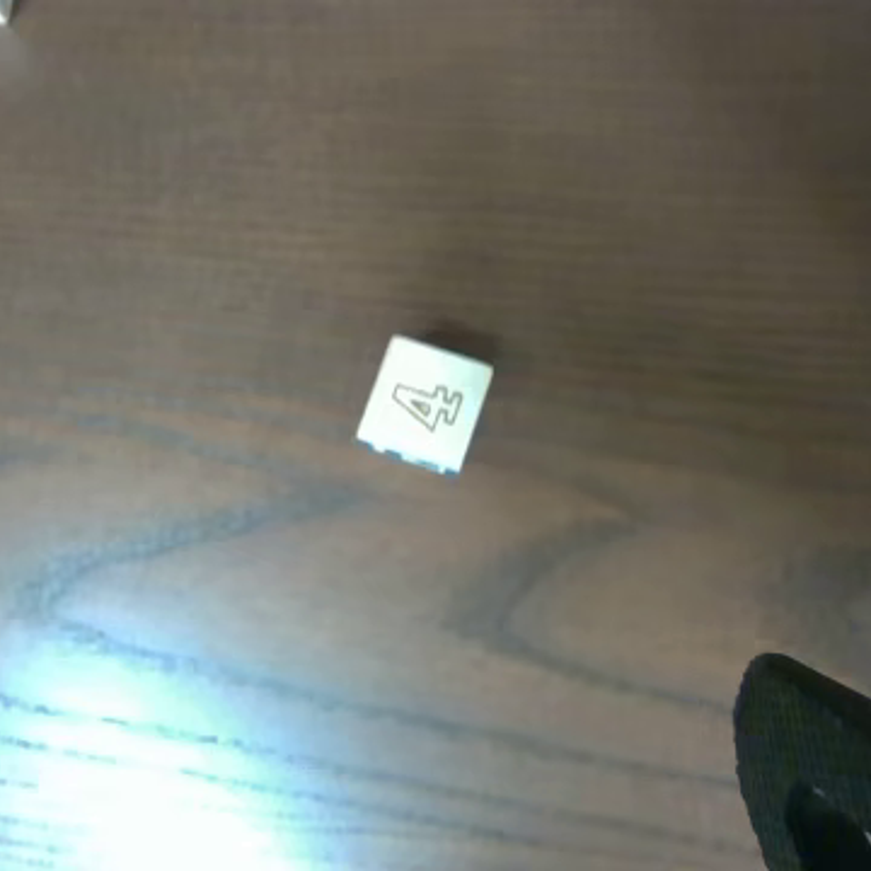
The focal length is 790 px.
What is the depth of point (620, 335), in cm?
24.0
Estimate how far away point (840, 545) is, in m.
0.23
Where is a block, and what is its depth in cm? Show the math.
Pixel: (431, 383)
Endpoints: (405, 461), (443, 351)
Span in pixels = √((443 − 405)² + (461 − 351)²) = 116 px
Physical span ≈ 3.2 cm
Depth = focal length × physical span ÷ span in pixels = 790 × 3.2 ÷ 116 = 21.8 cm
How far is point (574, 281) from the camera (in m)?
0.24
